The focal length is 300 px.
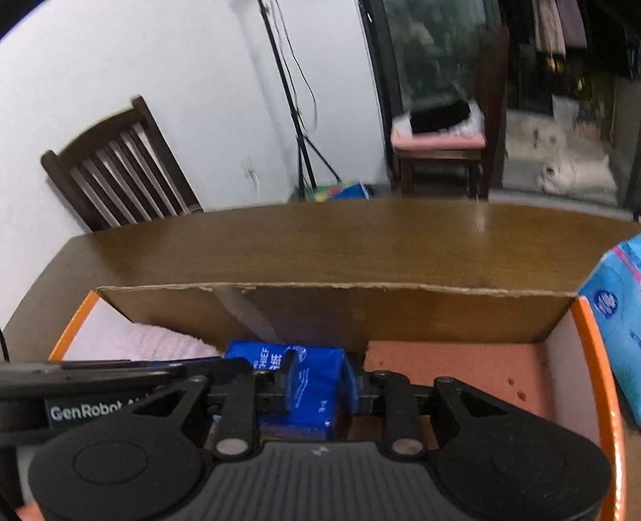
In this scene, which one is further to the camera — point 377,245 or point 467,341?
point 377,245

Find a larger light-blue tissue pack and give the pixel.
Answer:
[616,313]

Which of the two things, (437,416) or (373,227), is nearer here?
(437,416)

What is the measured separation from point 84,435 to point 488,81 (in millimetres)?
1322

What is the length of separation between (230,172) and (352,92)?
723 mm

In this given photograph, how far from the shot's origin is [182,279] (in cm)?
28.7

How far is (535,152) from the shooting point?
5.569 ft

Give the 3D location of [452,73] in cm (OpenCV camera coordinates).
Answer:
(68.8, -114.2, 115.2)

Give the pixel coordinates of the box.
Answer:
(401, 316)

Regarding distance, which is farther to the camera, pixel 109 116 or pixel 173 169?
pixel 173 169

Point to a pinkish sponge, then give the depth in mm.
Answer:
(460, 368), 129 mm

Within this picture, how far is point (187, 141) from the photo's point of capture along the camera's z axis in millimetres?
935

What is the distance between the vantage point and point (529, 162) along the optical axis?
5.359 ft

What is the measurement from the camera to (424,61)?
1.13 metres

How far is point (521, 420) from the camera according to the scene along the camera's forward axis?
6.0cm

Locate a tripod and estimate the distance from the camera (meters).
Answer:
[297, 120], 1.262 meters

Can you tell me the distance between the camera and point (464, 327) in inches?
5.20

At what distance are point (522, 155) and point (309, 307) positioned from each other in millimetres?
2408

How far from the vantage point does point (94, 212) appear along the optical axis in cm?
55.8

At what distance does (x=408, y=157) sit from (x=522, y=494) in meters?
1.24

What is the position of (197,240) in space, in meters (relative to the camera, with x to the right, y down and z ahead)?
(-0.149, -0.060, 0.334)
